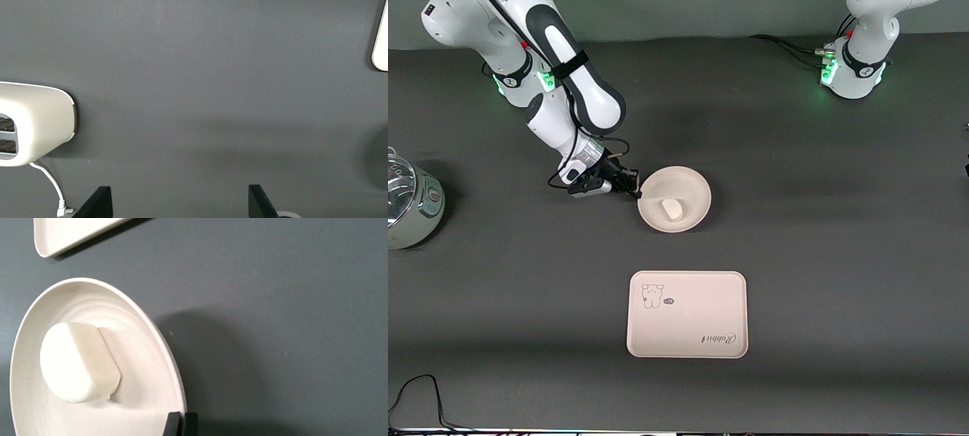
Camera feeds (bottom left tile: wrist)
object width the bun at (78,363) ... 0.053 m.
